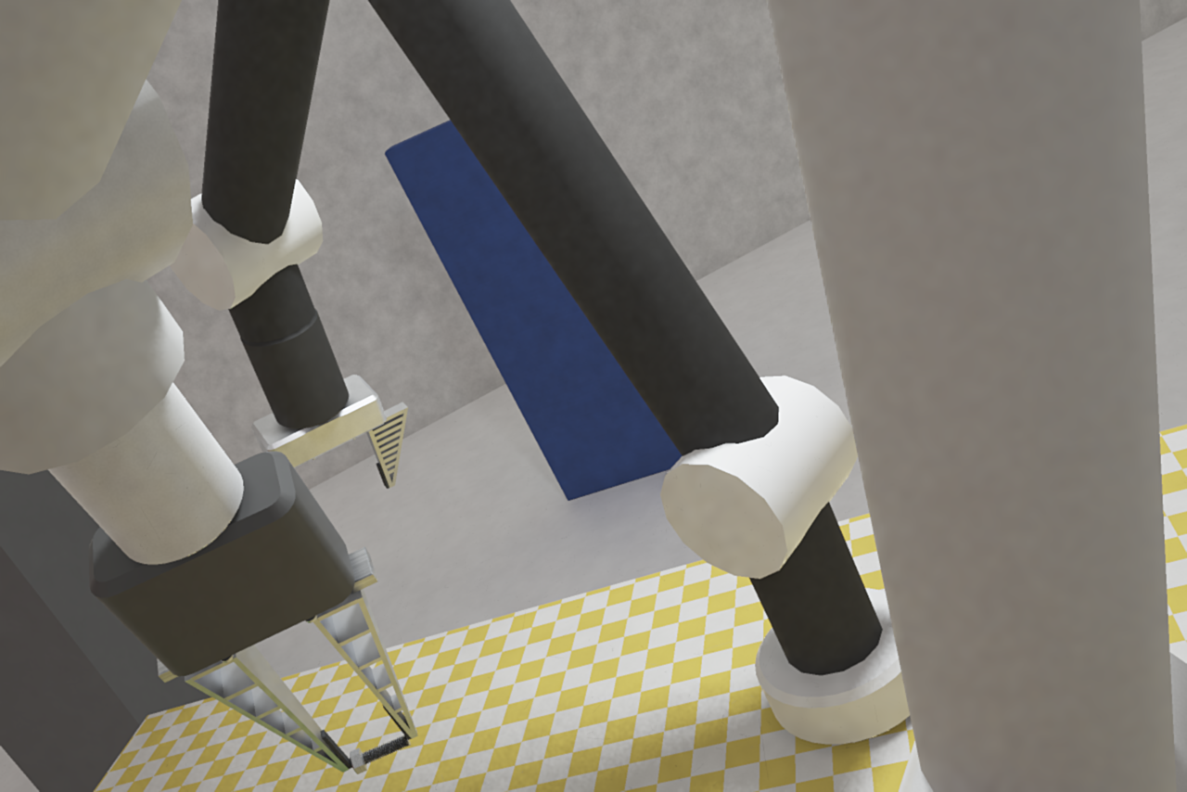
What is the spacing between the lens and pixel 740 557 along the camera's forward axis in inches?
22.30

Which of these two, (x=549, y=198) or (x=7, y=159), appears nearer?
(x=7, y=159)

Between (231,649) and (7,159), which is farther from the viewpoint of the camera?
(231,649)

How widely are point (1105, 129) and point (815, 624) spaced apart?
424mm

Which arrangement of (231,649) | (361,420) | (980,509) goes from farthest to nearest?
(361,420), (231,649), (980,509)

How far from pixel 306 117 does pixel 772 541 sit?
1.232ft

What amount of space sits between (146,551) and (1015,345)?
0.278 metres

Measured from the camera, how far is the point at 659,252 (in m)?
0.537

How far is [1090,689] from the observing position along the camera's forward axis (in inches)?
10.22

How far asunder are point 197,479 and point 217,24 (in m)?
0.349

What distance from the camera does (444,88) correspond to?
20.38 inches

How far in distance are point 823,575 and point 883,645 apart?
0.063 m

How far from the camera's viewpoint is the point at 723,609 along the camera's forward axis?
2.478 feet

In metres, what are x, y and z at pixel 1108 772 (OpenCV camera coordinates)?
(0.128, 0.094, 0.274)

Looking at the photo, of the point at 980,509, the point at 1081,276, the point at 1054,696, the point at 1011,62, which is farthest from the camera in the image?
the point at 1054,696

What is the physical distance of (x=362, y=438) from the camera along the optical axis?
134.33 inches

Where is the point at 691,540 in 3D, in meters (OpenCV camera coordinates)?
(0.052, 0.076, 0.583)

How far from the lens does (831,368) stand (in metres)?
2.589

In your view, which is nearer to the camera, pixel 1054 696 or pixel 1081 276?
pixel 1081 276

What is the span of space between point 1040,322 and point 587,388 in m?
2.218

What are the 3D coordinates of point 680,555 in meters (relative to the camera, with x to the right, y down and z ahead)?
(0.170, 0.314, 2.163)

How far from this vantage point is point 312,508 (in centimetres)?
39.9

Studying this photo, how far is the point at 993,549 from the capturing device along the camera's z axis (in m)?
0.243
